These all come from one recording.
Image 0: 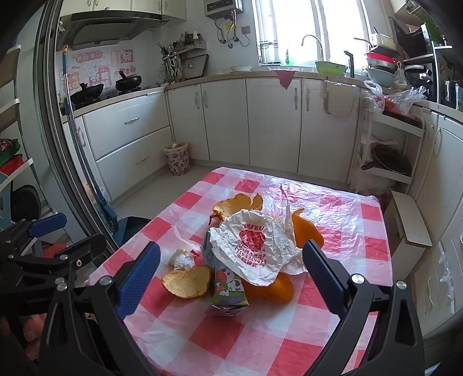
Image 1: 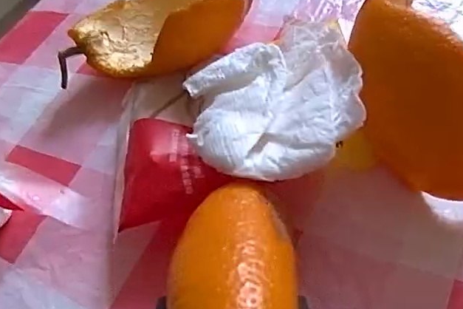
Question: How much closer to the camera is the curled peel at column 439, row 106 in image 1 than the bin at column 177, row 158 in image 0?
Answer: 1.276 metres.

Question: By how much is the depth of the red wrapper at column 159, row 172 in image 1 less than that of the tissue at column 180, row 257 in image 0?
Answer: 0.108 metres.

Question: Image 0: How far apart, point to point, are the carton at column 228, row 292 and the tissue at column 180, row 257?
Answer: 0.117 metres.

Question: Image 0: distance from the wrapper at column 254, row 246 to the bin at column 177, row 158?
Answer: 1.296 metres.

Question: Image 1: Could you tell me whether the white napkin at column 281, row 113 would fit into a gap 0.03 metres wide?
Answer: No.

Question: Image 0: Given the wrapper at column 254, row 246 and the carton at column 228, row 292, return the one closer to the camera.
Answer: The carton.

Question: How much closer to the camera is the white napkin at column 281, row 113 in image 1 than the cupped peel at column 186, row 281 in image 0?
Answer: 0.088 metres.

